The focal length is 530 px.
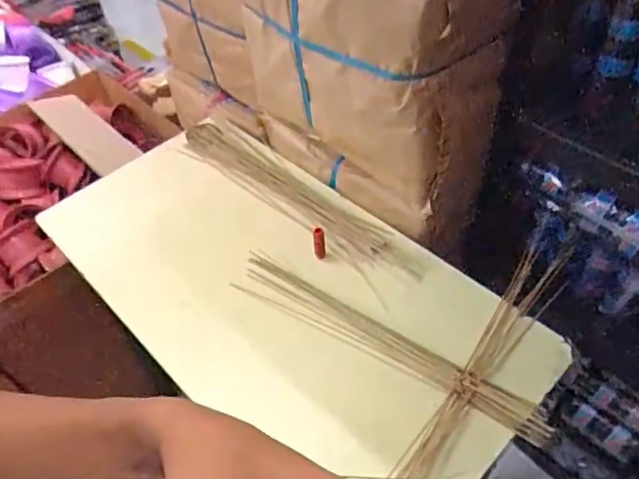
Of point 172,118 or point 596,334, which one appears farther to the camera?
point 172,118

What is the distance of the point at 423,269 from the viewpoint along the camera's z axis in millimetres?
792

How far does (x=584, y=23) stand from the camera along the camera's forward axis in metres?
0.743

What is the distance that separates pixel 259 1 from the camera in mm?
870

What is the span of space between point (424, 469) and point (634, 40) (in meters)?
0.614

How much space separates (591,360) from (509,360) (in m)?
0.375

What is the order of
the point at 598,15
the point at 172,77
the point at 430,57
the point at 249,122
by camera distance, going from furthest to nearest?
the point at 172,77, the point at 249,122, the point at 598,15, the point at 430,57

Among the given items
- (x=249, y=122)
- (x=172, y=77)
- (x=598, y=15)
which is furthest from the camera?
(x=172, y=77)

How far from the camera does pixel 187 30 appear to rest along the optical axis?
44.90 inches

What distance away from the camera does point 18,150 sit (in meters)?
1.356

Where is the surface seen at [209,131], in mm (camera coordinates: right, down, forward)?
(-222, -216, 1067)

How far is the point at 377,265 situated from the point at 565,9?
43.7cm

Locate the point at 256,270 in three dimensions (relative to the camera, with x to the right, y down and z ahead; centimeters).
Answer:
(-9.7, 4.8, 81.8)

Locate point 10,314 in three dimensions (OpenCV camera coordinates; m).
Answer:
(-0.610, 0.147, 1.046)

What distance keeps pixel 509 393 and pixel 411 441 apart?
13.8 cm

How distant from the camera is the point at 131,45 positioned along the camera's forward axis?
2.625 m

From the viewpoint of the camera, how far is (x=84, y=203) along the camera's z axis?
3.184 feet

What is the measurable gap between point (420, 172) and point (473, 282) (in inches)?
6.97

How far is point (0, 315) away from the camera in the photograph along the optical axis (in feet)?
3.423

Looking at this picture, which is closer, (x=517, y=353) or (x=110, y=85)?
(x=517, y=353)

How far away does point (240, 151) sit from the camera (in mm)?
1015

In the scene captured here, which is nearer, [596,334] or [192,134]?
[596,334]

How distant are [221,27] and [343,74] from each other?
1.380 ft
